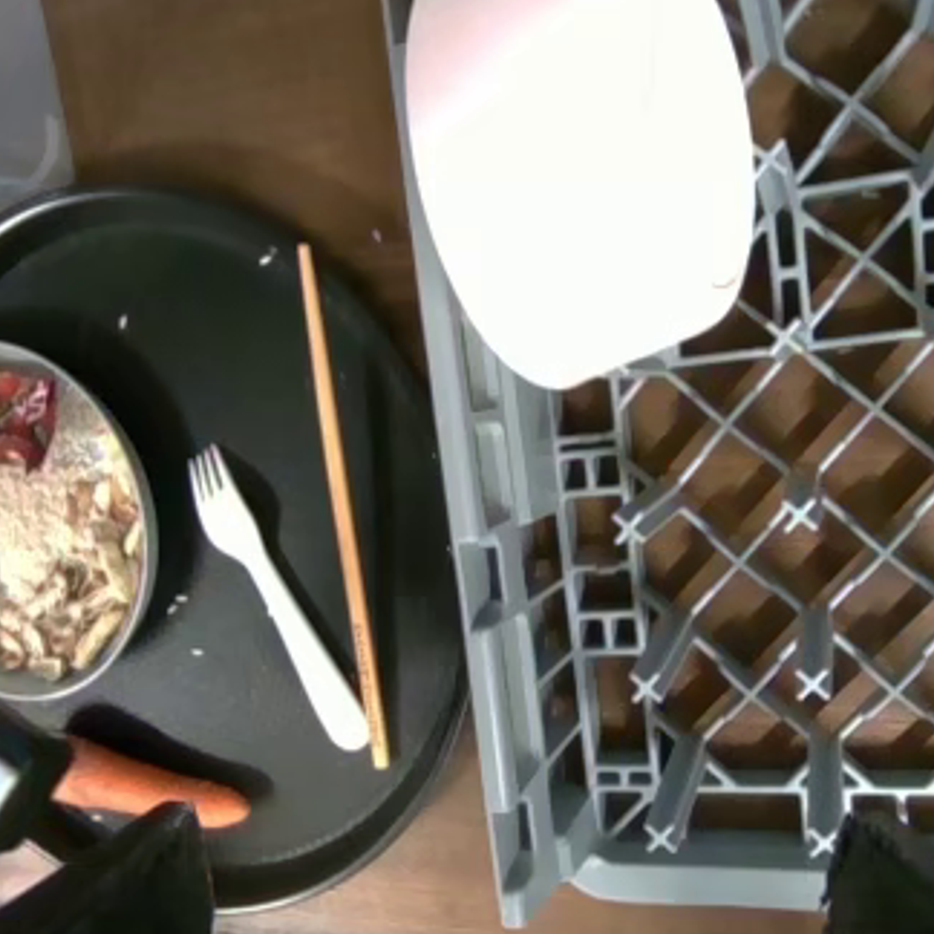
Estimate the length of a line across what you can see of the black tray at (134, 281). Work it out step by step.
True size ≈ 34.4 cm
Edges: (102, 190), (330, 880)
Size in the image = √((330 − 102)² + (880 − 190)²) = 727 px
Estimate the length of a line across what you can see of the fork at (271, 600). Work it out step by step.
True size ≈ 15.9 cm
Edges: (193, 458), (354, 748)
Size in the image = √((354 − 193)² + (748 − 458)²) = 332 px
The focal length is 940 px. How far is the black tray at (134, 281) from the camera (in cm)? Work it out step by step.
Depth = focal length × true size ÷ size in the image = 940 × 34.4 ÷ 727 = 44.5 cm
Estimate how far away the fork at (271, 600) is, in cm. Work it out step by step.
Depth = focal length × true size ÷ size in the image = 940 × 15.9 ÷ 332 = 45.0 cm
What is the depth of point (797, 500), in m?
0.35
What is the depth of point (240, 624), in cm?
46.2
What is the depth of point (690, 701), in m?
0.39
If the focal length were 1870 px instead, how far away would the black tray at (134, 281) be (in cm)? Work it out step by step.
Depth = focal length × true size ÷ size in the image = 1870 × 34.4 ÷ 727 = 88.5 cm
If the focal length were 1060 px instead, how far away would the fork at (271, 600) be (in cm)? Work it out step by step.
Depth = focal length × true size ÷ size in the image = 1060 × 15.9 ÷ 332 = 50.8 cm
